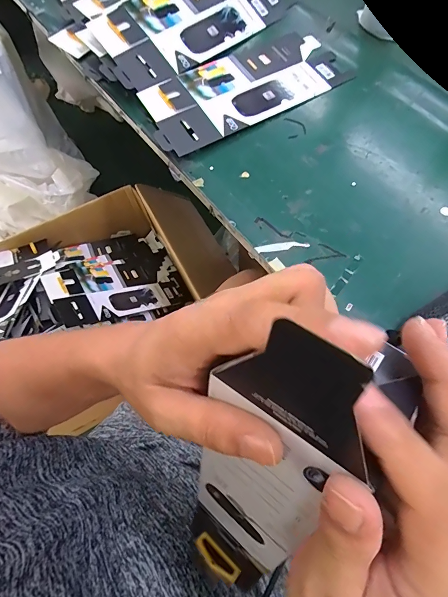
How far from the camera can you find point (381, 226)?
0.435m

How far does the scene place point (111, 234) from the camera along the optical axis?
3.167 feet

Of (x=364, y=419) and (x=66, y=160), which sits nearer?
(x=364, y=419)

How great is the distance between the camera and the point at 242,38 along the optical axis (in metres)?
0.590

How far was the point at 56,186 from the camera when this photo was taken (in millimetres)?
1026

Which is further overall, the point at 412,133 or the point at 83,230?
the point at 83,230

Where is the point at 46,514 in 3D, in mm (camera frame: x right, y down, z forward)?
(-128, 156, 244)

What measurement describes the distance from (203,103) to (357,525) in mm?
556

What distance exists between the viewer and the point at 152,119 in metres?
0.510

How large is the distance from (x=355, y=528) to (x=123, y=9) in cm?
72.4

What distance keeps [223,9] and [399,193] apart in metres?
0.454

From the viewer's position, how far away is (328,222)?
439 millimetres

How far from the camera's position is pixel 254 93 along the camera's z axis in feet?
1.745

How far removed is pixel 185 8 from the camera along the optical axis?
22.45 inches

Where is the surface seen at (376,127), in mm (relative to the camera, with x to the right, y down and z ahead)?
(230, -258, 508)

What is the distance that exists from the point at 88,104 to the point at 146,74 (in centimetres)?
132.2

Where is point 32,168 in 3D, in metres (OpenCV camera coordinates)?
(-0.600, -0.406, 1.054)

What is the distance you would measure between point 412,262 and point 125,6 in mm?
596

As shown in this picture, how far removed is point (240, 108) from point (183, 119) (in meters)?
0.092

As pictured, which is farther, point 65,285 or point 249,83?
point 65,285

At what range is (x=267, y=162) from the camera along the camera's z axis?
0.481 m

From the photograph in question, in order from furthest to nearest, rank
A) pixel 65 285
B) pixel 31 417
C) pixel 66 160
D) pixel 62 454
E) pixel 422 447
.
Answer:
pixel 66 160 → pixel 65 285 → pixel 62 454 → pixel 31 417 → pixel 422 447

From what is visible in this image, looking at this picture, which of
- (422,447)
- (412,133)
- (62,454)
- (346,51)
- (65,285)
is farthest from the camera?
(65,285)
